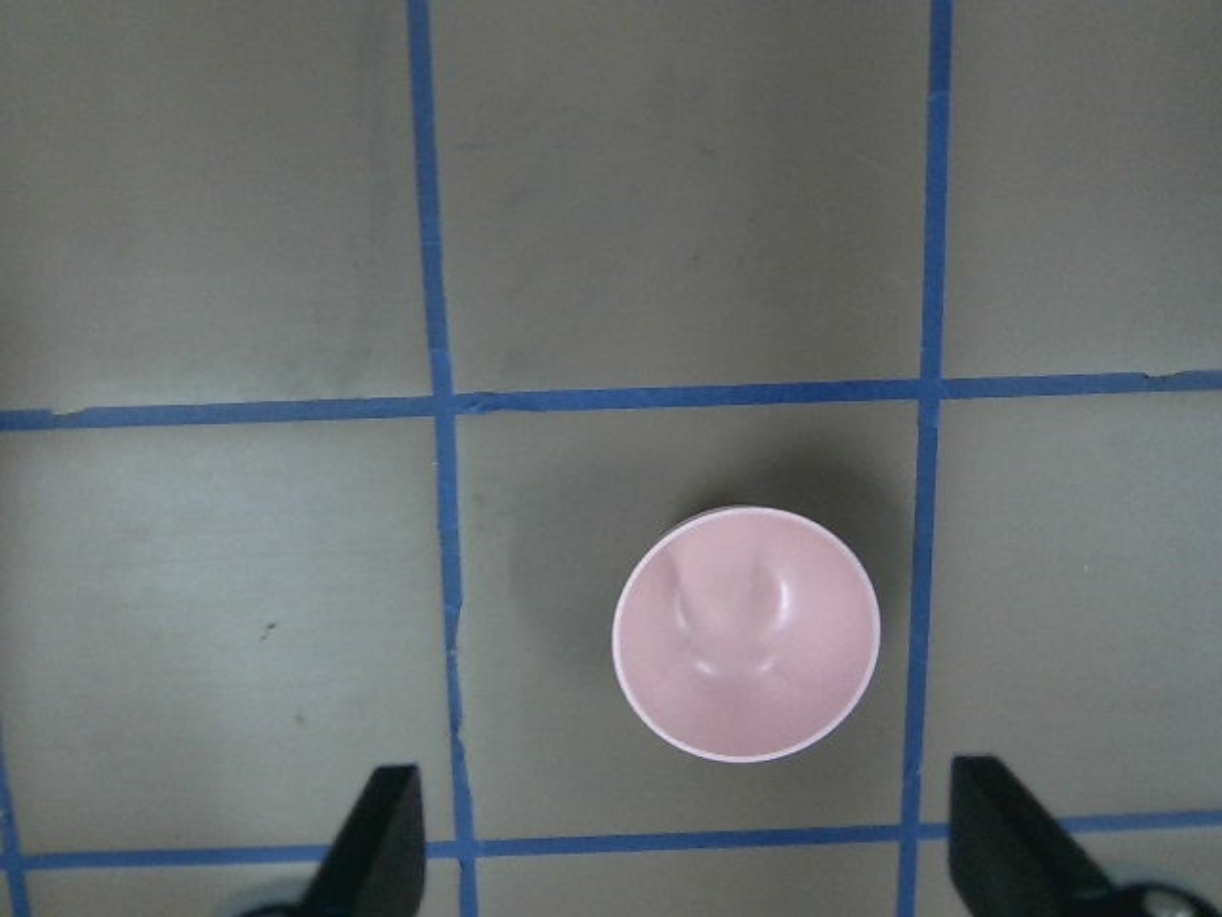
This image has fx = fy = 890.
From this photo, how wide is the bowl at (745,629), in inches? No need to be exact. 5 in
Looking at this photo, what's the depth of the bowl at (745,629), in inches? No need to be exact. 18 in
